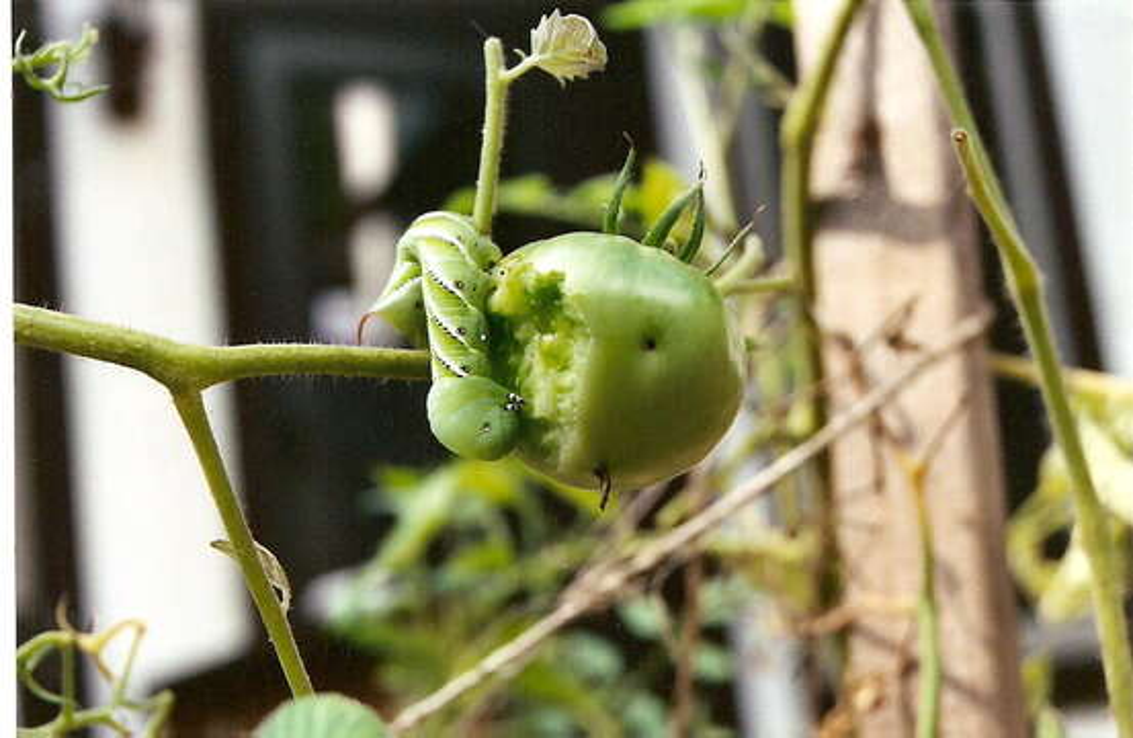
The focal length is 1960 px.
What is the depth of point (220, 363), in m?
0.428
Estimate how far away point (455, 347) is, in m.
0.427
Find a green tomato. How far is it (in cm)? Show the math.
Position in the image: (613, 359)
Opposite edges: (517, 251), (699, 460)
Apparent size = √((699 − 517)² + (460 − 251)²) = 277 px
Physical size ≈ 6.0 cm
Distance from the camera = focal length × physical size / apparent size = 1960 × 6.0 / 277 = 42.5 cm
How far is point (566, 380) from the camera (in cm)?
42.4
